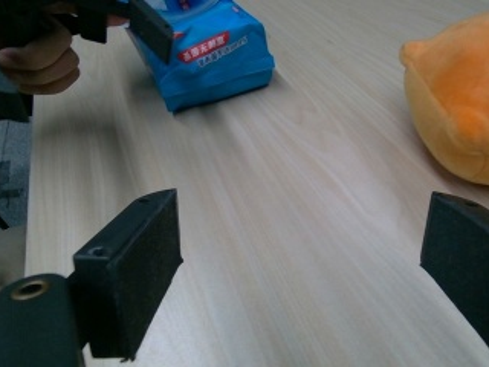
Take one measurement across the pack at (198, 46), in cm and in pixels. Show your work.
Actual size ≈ 10.8 cm
Endpoints: (146, 62), (263, 28)
Size in the image = √((263 − 146)² + (62 − 28)²) = 122 px
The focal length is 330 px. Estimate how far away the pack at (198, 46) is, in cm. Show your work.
Depth = focal length × actual size / size in the image = 330 × 10.8 / 122 = 29.2 cm
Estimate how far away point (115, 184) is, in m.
0.27
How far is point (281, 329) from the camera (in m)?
0.18
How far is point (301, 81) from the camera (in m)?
0.35
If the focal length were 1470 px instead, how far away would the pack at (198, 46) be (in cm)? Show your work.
Depth = focal length × actual size / size in the image = 1470 × 10.8 / 122 = 130.1 cm
